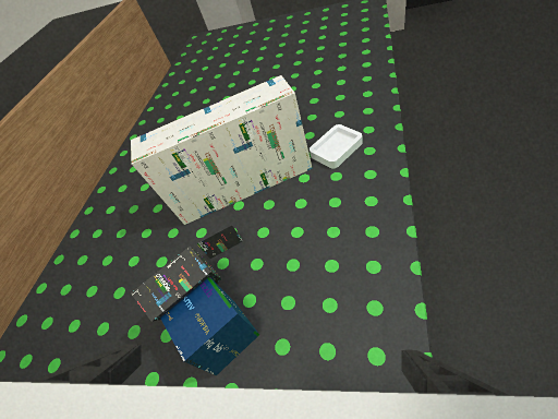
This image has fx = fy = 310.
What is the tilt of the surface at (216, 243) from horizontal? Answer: 90 degrees.
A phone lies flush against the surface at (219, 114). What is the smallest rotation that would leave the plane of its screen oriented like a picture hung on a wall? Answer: 90 degrees.
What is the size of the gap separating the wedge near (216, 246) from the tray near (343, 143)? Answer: 20.2 cm.
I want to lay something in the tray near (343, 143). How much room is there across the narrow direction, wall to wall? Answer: 4.8 cm.
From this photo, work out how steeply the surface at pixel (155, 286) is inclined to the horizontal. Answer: 27 degrees.
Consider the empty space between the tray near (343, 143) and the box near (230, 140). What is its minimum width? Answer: 1.0 cm.
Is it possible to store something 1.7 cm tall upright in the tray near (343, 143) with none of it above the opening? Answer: No.
